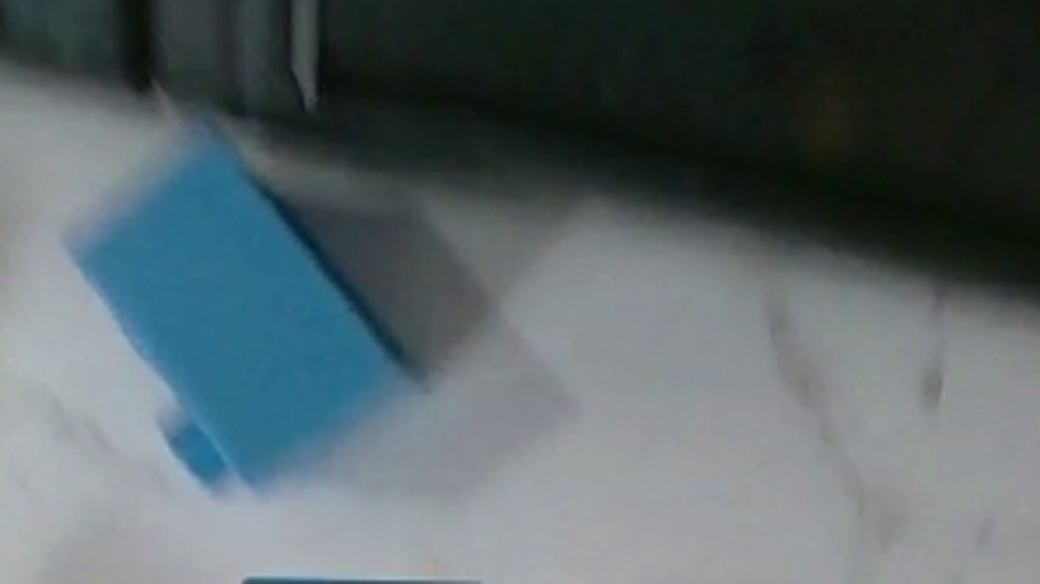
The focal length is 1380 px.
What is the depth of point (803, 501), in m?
0.16
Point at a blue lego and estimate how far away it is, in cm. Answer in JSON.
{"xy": [222, 292], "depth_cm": 13.6}
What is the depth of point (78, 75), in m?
0.14
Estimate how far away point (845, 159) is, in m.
0.12
